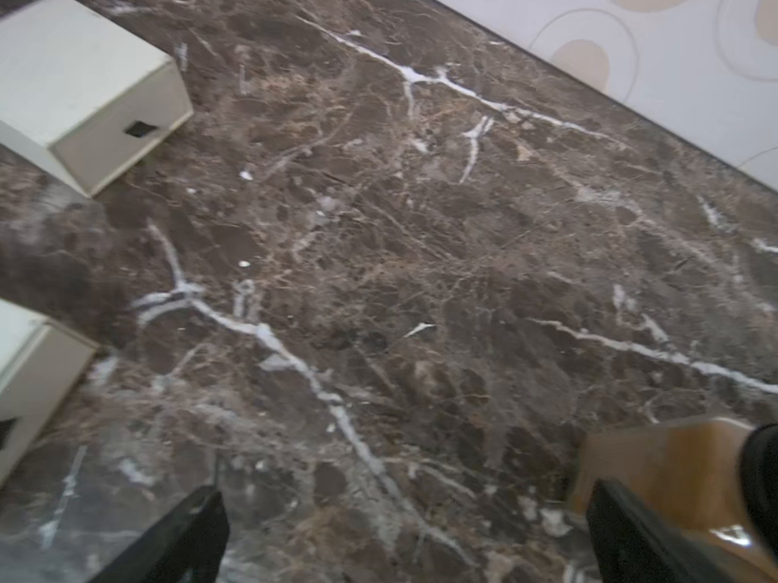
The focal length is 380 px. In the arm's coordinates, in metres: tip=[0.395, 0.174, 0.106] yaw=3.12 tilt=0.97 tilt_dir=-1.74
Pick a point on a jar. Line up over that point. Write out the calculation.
Jar: at (748, 506)
Spot straight below the gripper: (366, 504)
Error right in the image ≈ 0.100 m
Error up in the image ≈ 0.000 m
Image right, in the arm's axes = (cos(yaw), sin(yaw)) = (cos(3.12), sin(3.12)) = (-1.000, 0.022)
Image up, in the arm's axes = (-sin(yaw), cos(yaw)) = (-0.022, -1.000)
Move = error right × image right + error up × image up = 0.100 × (-1.000, 0.022) + 0.000 × (-0.022, -1.000) = (-0.100, 0.002) m
Target = tip + move = (0.395, 0.174) + (-0.100, 0.002) = (0.295, 0.176) m
Distance to move = √((-0.100)² + 0.002²) = 0.100 m
Lined up to begin with (within 0.02 m)? 0.100 ≥ 0.02, so no
